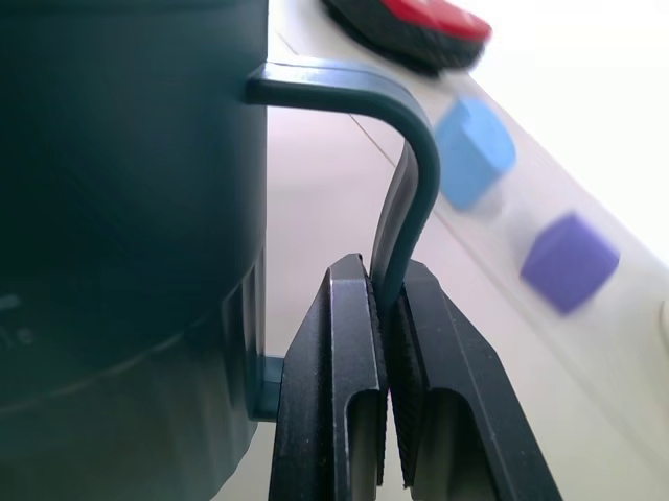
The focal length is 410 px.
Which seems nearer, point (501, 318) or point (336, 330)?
point (336, 330)

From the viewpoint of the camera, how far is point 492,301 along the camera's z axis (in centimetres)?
29.2

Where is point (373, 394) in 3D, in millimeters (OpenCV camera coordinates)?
(6, 20, 58)

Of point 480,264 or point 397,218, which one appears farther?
point 480,264

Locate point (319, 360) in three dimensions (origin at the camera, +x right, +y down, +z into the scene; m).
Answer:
(-0.001, 0.017, 0.063)

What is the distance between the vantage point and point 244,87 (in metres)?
0.064

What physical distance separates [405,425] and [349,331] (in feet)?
0.059

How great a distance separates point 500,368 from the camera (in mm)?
63

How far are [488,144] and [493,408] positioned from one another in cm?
32.2

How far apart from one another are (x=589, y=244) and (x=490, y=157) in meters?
0.100

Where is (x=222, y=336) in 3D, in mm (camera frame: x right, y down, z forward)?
(-20, 16, 76)

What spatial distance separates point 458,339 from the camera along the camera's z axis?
66 millimetres

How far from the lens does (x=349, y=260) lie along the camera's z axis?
0.083m

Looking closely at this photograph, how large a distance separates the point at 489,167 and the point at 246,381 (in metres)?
0.291

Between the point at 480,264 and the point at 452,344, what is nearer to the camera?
the point at 452,344

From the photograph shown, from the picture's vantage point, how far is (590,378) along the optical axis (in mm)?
284

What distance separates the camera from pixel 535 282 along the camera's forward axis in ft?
1.054

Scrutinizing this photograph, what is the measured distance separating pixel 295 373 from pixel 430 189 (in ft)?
0.114

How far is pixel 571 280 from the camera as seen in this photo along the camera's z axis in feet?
1.022

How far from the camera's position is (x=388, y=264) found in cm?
7.1

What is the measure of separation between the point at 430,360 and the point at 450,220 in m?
0.293
